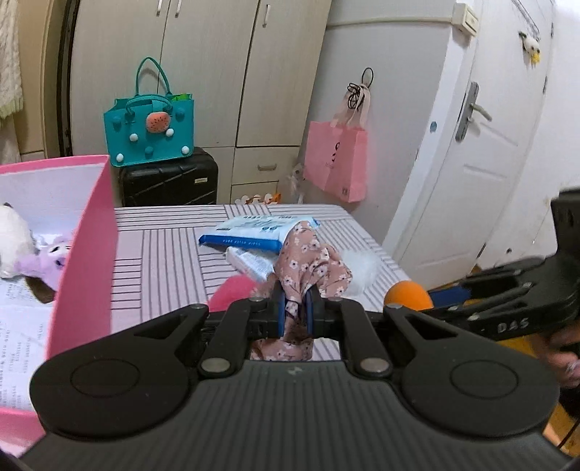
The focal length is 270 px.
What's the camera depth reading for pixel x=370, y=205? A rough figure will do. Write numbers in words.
Ninety-seven centimetres.
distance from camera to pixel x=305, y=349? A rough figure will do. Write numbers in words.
Thirteen centimetres.
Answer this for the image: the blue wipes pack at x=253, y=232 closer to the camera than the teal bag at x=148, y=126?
Yes.
